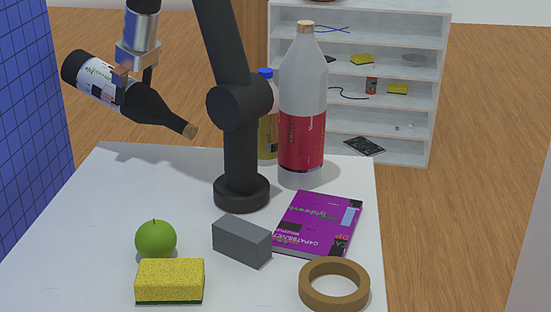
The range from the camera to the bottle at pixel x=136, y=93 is 112.5 cm.
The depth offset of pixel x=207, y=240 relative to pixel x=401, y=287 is -114.7 cm.
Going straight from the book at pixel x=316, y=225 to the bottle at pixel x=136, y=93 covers 44.5 cm.
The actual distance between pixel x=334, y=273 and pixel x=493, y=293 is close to 142.0 cm.
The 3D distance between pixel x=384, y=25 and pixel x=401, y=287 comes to 134.7 cm.
